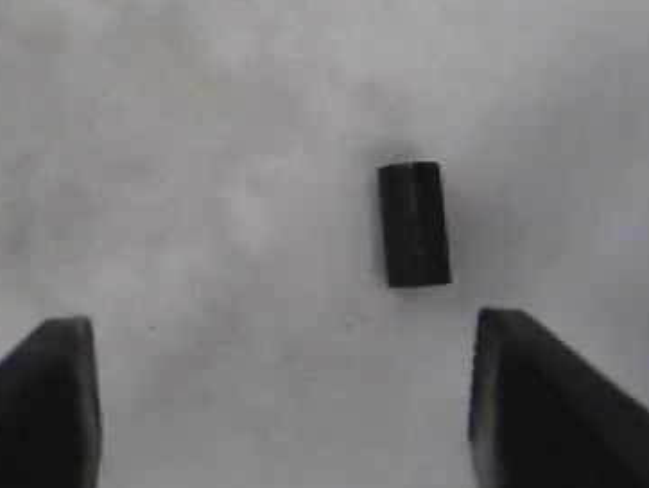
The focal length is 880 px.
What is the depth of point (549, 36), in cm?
29.9
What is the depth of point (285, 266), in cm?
25.5
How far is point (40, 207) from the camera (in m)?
0.24
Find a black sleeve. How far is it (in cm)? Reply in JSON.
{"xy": [411, 225], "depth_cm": 25.5}
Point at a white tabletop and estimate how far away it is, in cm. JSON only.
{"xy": [60, 8], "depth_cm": 25.3}
